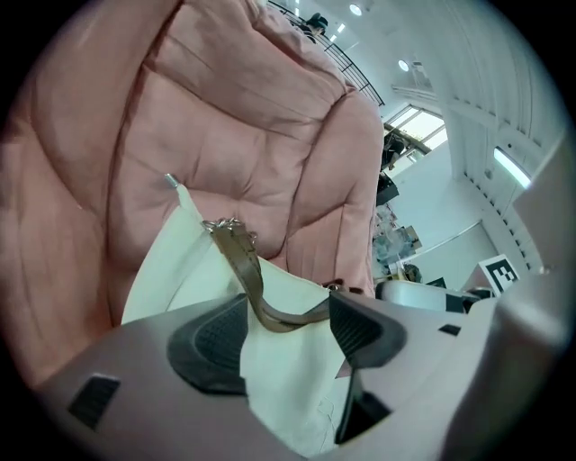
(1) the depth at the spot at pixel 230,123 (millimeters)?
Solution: Relative to the camera, the spot at pixel 230,123 sits at a depth of 182 millimeters.
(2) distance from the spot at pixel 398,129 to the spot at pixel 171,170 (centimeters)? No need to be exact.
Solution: The straight-line distance between the spot at pixel 398,129 and the spot at pixel 171,170 is 584 centimeters.
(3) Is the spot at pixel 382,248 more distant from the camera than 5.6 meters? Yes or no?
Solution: no
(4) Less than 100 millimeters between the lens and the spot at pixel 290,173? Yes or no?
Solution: no
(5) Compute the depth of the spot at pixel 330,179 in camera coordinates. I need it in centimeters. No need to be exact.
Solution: The spot at pixel 330,179 is at a depth of 28 centimeters.
